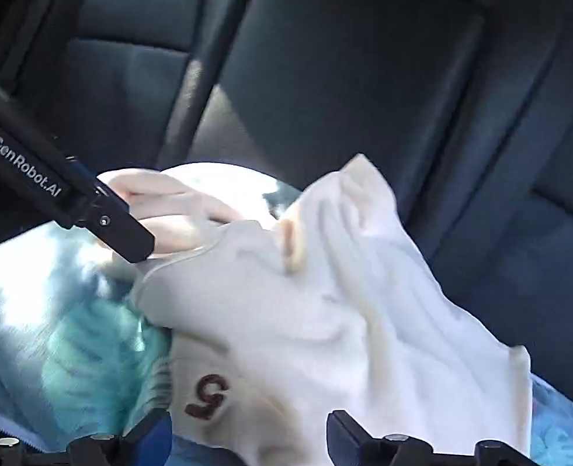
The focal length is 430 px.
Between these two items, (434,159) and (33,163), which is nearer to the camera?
(33,163)

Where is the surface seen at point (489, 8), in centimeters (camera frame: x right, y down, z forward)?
(20.6, -23.6, 36.4)

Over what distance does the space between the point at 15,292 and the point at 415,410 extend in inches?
9.76

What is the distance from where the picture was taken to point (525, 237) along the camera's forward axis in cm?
39.4

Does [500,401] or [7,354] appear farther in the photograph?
[500,401]

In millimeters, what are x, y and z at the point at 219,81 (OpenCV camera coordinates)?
(-72, -174, 468)

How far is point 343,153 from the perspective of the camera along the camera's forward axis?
0.415 meters

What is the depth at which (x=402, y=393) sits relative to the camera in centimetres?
23.4

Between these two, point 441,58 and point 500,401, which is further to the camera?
point 441,58

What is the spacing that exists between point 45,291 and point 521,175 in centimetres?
40.8

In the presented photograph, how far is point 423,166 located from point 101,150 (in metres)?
0.441

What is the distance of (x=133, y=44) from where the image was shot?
566mm

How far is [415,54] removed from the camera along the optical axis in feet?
1.273

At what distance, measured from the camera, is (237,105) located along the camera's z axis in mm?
456

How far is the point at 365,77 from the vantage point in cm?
40.6

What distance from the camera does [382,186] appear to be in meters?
0.387

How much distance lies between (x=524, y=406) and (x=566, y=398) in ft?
0.325

